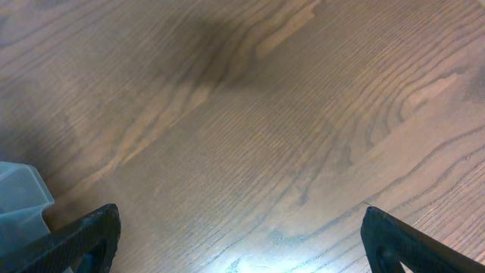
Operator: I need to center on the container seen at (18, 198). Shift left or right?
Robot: Left, I think.
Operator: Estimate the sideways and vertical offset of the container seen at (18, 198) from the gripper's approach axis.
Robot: You'd move 27.8 centimetres to the left and 12.7 centimetres down.
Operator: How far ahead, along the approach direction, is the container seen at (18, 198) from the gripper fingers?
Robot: Roughly 17.0 centimetres.
